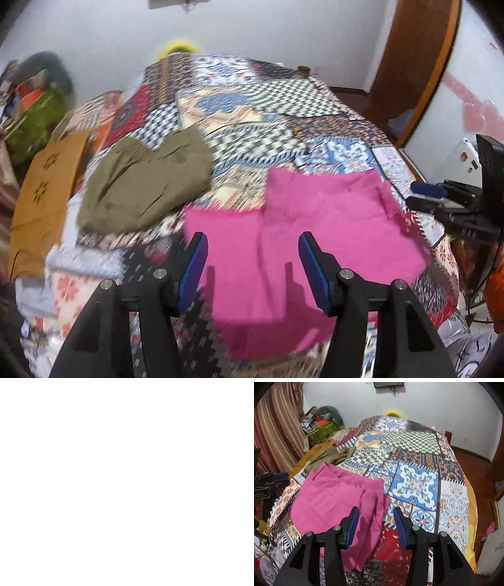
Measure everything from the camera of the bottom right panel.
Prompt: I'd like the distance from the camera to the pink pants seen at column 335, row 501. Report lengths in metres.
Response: I'd say 0.185 m.

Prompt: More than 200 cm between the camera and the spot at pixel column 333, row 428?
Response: no

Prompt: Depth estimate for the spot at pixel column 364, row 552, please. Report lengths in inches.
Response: 4.9 in or so.

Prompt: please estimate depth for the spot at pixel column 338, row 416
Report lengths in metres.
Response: Roughly 1.254 m from the viewpoint.

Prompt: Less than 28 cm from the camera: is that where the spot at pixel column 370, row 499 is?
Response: yes

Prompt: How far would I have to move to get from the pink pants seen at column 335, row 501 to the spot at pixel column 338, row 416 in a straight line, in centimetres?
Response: My estimate is 172.4 cm.

